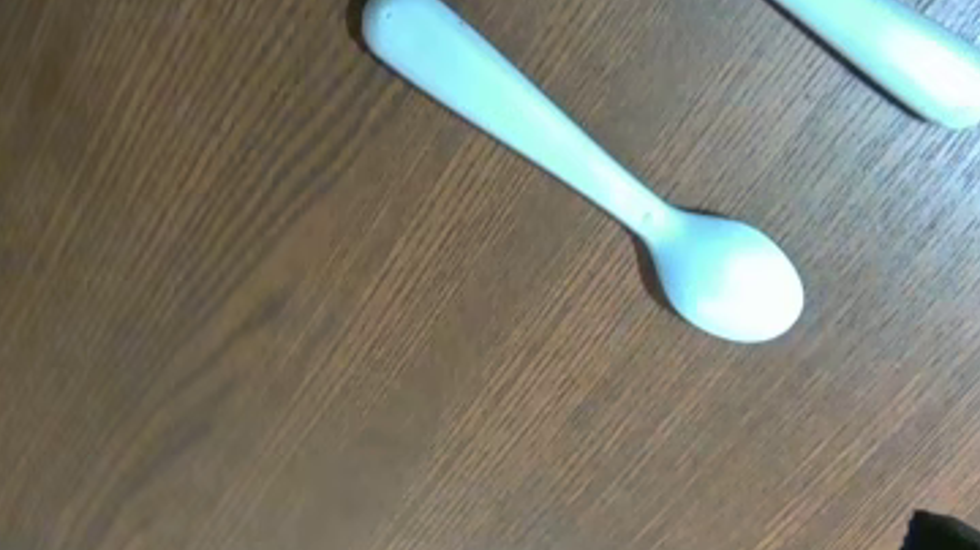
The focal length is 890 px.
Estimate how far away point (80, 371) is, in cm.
28.2
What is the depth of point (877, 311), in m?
0.272
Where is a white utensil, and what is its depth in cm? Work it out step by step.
Pixel: (728, 276)
Endpoints: (362, 14), (790, 323)
Apparent size = sqrt((790 - 362)^2 + (323 - 14)^2) = 528 px
True size ≈ 15.6 cm
Distance = focal length * true size / apparent size = 890 * 15.6 / 528 = 26.3 cm
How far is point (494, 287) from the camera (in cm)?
27.0
